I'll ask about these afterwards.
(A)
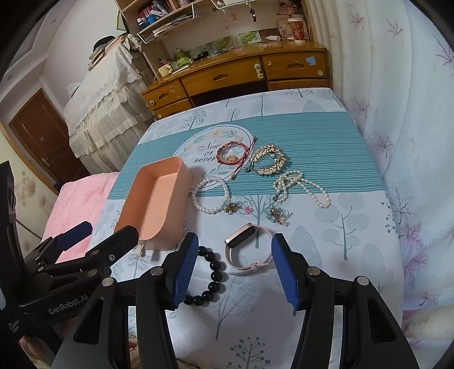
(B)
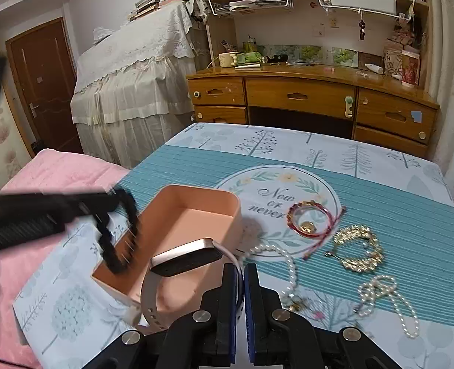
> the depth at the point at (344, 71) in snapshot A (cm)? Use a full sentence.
The point at (344, 71) in snapshot A has a depth from the camera of 42.5 cm.
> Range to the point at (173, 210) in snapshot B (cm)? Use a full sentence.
As far as I can tell, the point at (173, 210) in snapshot B is 34.0 cm from the camera.
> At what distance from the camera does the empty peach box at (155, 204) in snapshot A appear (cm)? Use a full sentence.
The camera's distance to the empty peach box at (155, 204) in snapshot A comes out to 33.1 cm.
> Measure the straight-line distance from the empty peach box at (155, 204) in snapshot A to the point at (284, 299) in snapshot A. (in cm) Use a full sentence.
Going straight from the empty peach box at (155, 204) in snapshot A to the point at (284, 299) in snapshot A covers 29.2 cm.
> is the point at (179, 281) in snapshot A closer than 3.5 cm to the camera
no
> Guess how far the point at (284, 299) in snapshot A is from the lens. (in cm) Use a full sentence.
The point at (284, 299) in snapshot A appears at a camera distance of 17.4 cm.
